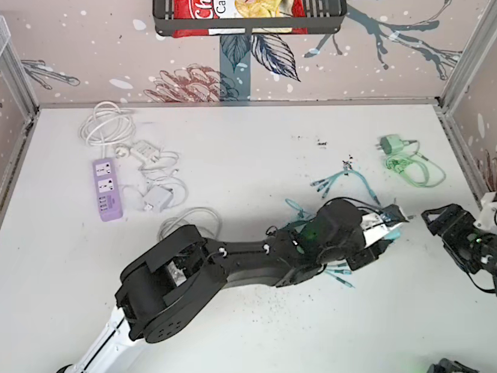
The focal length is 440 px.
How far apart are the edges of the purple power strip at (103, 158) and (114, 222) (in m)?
0.169
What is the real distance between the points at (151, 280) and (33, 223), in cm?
56.8
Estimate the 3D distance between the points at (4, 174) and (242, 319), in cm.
72.5
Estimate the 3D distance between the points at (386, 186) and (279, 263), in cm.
53.3
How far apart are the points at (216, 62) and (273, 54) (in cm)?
15.7
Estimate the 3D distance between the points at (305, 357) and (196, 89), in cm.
74.6
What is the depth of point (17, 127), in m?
1.246
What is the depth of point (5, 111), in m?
1.168
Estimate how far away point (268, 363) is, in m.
0.817
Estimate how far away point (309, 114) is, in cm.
127.3
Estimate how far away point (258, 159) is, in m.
1.124
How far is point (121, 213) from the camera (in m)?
1.013
